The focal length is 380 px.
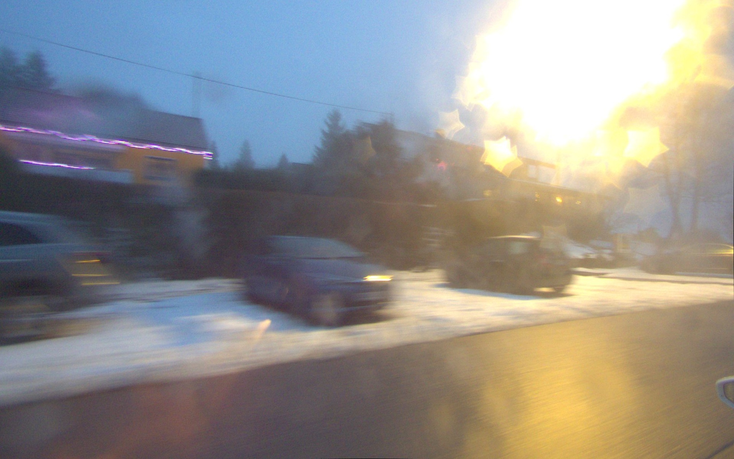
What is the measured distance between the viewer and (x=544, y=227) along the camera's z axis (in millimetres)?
22236

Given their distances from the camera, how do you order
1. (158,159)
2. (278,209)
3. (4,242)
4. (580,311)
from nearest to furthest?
(4,242) < (580,311) < (278,209) < (158,159)

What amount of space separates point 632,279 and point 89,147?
26.3 meters

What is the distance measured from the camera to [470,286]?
401 inches

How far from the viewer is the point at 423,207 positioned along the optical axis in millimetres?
13325

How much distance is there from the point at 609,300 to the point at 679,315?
1190 mm

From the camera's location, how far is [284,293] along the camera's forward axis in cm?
672

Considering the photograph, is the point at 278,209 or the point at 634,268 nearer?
the point at 278,209

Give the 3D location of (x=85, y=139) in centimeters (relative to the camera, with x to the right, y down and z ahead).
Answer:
(-1535, -484, 2032)

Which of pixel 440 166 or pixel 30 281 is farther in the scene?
pixel 440 166

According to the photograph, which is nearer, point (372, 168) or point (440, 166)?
point (372, 168)

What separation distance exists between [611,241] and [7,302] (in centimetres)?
2365

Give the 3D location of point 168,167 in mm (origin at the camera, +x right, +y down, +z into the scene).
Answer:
(-12110, -3753, 22609)

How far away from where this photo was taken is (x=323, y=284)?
582 centimetres

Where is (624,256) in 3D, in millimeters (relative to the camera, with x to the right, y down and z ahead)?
(13789, 1259, 20364)

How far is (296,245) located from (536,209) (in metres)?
19.7

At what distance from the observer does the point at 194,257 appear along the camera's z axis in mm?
9644

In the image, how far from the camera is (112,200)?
8.80 metres

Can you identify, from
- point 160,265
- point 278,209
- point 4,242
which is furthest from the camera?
point 278,209

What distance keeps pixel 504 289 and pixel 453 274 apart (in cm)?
197

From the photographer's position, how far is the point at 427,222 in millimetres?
13457

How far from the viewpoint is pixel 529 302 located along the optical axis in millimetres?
7723

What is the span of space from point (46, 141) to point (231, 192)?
54.8 feet
